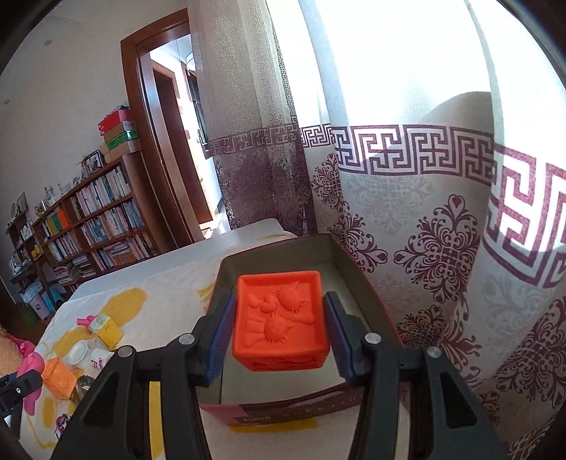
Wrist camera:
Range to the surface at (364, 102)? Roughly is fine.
Approx. 16 cm

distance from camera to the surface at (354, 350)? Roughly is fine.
Approx. 7 cm

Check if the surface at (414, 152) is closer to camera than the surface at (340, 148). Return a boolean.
True

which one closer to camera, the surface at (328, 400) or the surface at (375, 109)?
The surface at (328, 400)

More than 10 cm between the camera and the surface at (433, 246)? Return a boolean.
True

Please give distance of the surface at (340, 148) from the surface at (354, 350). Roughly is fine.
Approx. 20 cm

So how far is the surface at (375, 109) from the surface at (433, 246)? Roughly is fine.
Approx. 16 cm

